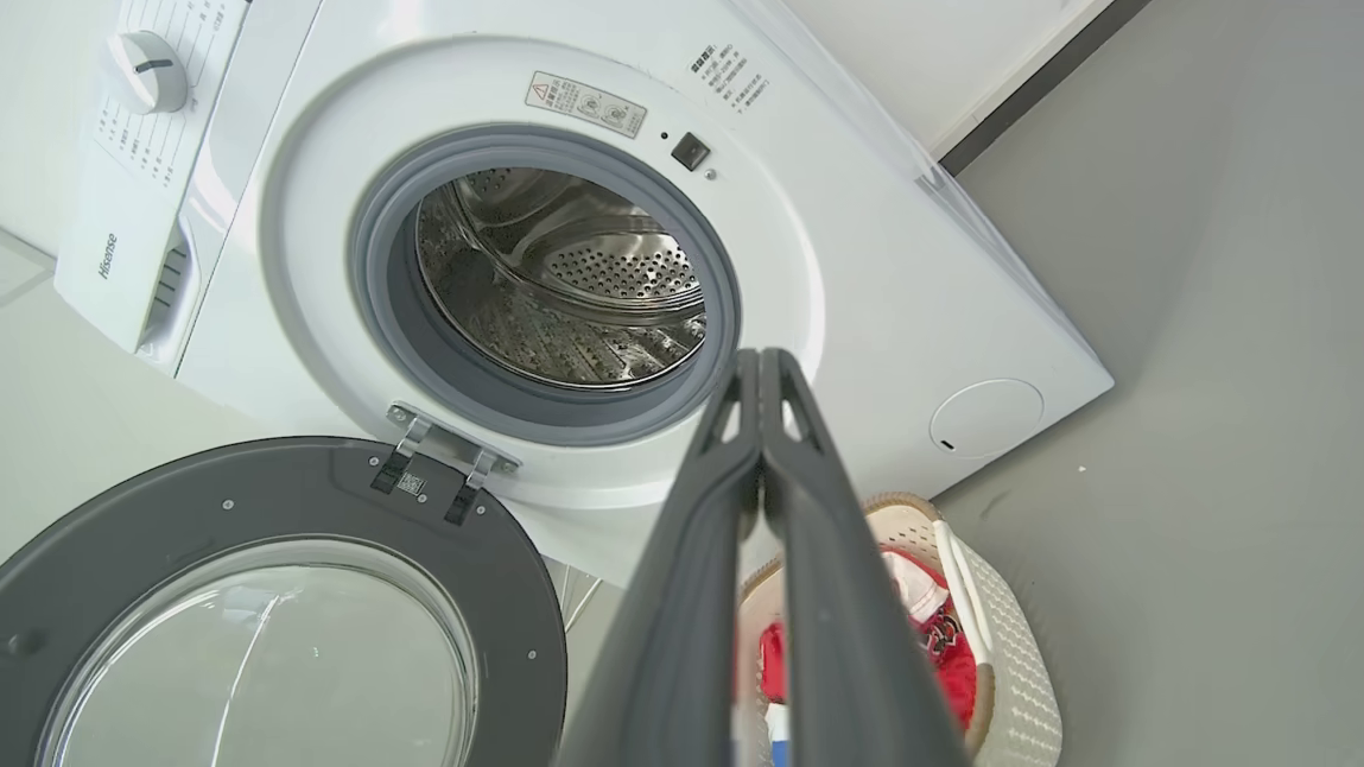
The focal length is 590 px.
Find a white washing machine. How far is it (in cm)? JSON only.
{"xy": [336, 195], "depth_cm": 46.3}
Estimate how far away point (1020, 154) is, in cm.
95.4
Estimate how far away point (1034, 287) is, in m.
0.572
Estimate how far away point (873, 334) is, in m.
0.525
